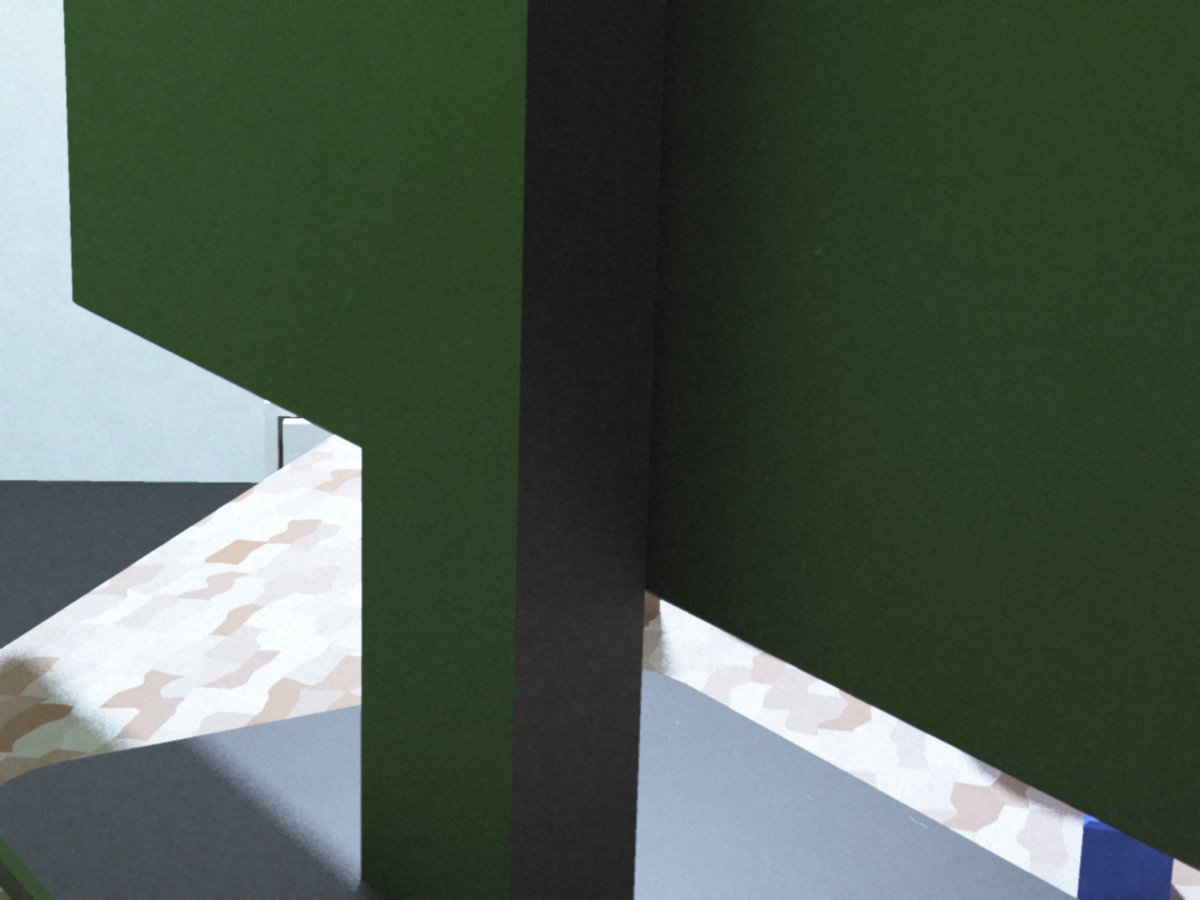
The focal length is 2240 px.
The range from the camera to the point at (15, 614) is 118.3 inches.
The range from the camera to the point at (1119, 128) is 10.7 inches.
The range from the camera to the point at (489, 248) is 13.9 inches.
